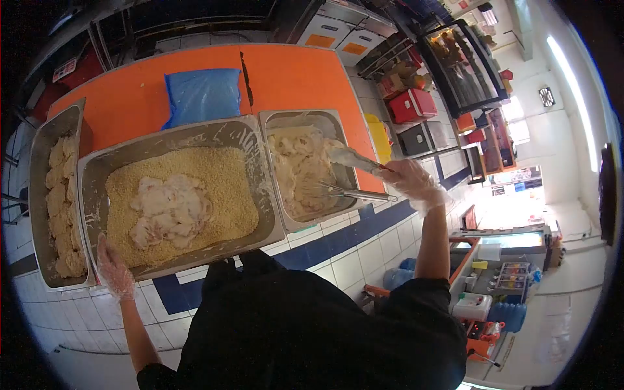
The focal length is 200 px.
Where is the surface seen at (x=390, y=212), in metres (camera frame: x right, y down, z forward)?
(0.806, 0.175, 1.820)

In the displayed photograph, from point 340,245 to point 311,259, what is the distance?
276 millimetres

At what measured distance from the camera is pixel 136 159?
0.373 m

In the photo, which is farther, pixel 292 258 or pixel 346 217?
pixel 346 217

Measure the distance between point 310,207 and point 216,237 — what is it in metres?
0.288

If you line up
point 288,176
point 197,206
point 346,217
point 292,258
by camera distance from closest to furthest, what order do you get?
1. point 197,206
2. point 288,176
3. point 292,258
4. point 346,217

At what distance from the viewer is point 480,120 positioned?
113.7 centimetres

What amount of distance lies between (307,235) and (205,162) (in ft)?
3.433

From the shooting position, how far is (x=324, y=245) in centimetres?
149.7

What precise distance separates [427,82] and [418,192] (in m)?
1.988

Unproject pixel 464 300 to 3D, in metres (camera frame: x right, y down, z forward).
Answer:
(1.225, 0.830, 1.034)

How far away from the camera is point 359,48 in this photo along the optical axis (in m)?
1.382

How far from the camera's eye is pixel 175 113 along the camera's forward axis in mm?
447

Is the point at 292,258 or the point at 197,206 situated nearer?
the point at 197,206

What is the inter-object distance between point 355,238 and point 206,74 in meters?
1.514

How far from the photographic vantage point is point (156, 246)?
38.6 centimetres

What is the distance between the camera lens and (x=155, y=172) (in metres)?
0.421

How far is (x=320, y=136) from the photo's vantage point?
0.636 m

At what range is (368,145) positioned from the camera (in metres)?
0.793

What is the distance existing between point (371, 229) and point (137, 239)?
5.492ft

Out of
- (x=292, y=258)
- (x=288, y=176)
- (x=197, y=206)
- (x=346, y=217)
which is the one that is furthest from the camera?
(x=346, y=217)

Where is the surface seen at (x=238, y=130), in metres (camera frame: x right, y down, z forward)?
(-0.178, -0.166, 0.481)
